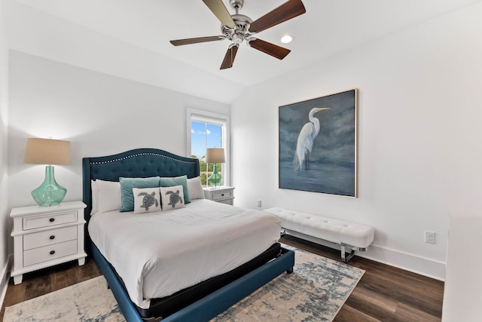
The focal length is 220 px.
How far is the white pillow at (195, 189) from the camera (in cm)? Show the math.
Edges: (193, 177), (197, 199)
True span ~ 36.0 cm
Apparent span = sqrt((197 - 193)**2 + (199 - 177)**2) = 22 px
Distance = focal length * true span / apparent span = 220 * 36.0 / 22 = 360.0 cm
